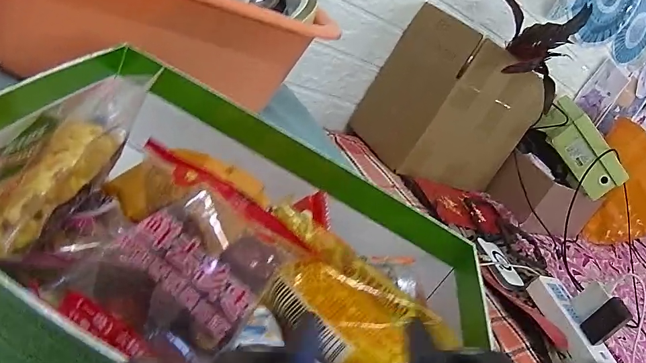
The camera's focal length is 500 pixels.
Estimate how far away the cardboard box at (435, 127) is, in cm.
75.8
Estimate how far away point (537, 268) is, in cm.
78.6
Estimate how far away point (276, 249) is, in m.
0.177
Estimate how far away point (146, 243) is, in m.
0.151
